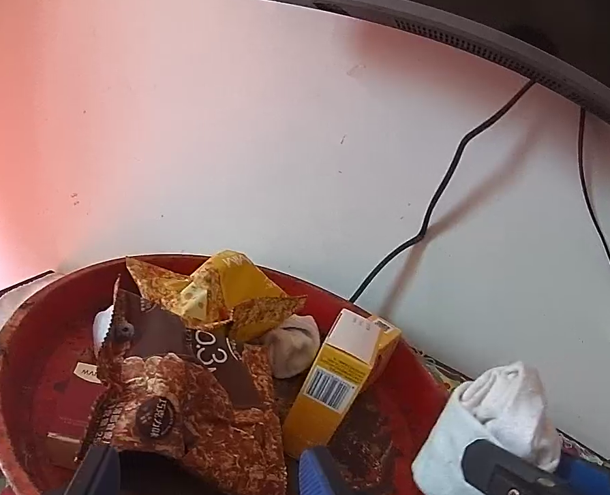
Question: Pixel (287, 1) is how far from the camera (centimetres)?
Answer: 35.8 centimetres.

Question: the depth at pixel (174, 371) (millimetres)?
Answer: 181 millimetres.

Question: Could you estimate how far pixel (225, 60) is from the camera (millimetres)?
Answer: 451 millimetres.

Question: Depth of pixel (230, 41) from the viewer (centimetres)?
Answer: 44.3 centimetres.

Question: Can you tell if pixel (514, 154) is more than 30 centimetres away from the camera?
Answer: Yes.

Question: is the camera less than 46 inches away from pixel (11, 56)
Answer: Yes.

